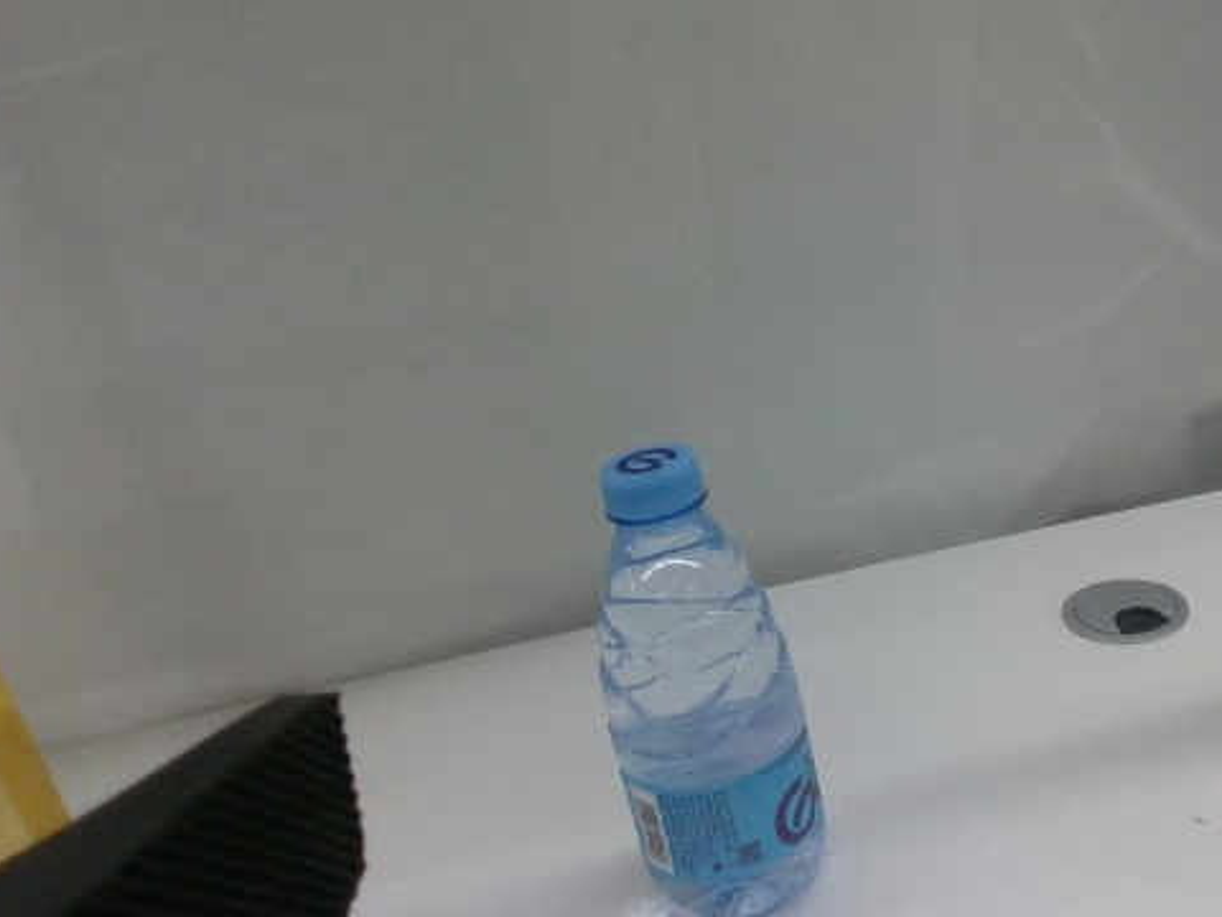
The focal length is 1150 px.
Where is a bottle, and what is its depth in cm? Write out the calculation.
Location: (701, 689)
Edges: (606, 704), (789, 661)
Apparent span = √((789 - 606)² + (704 - 661)²) = 188 px
Real span ≈ 6.3 cm
Depth = focal length × real span / apparent span = 1150 × 6.3 / 188 = 38.5 cm
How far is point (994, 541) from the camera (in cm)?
65.6
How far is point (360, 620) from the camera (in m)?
0.626
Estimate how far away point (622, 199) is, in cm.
56.9
